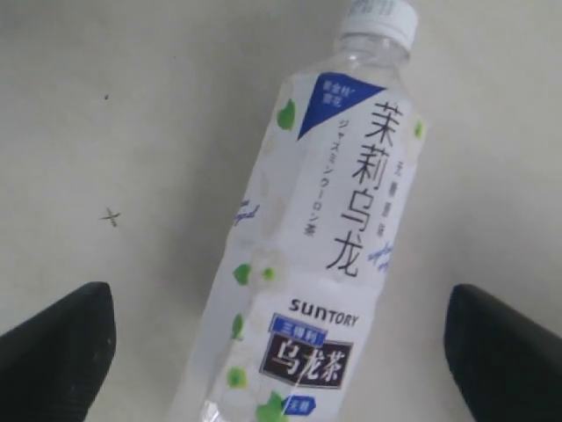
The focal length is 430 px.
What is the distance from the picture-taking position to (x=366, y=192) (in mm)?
154

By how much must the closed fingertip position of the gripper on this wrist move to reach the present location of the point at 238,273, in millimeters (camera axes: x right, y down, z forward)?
(-16, -5, 33)

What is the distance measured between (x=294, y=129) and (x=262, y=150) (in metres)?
0.017

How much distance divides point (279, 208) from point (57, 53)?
154 millimetres

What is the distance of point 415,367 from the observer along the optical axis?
0.694ft

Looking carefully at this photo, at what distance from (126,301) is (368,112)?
10.1cm

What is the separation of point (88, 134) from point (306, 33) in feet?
0.400

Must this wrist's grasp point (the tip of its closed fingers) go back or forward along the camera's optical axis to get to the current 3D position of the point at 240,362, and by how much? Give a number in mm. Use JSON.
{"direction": "forward", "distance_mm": 28}

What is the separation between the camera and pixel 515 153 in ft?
0.708

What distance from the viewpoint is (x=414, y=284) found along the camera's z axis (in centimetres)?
21.4

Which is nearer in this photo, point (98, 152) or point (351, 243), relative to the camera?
point (351, 243)

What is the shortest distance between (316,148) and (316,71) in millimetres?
30

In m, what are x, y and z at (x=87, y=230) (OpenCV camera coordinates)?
(-0.097, 0.019, 0.219)

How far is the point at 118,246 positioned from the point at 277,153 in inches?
4.29

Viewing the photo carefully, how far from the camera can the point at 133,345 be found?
0.110 metres

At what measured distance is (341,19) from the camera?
0.221 meters

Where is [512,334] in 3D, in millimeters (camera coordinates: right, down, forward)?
(47, 28, 88)

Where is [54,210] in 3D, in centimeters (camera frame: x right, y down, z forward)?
(-11.4, 0.8, 22.0)

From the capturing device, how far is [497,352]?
0.087m

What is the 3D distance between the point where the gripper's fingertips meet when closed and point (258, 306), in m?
0.031

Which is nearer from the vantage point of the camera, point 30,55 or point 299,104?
point 299,104

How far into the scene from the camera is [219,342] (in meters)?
0.151

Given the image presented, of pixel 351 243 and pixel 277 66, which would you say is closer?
pixel 351 243

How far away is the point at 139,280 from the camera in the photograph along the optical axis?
0.217 meters

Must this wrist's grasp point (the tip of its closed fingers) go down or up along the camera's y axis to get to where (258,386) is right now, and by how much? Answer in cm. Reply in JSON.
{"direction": "down", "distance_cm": 3.2}
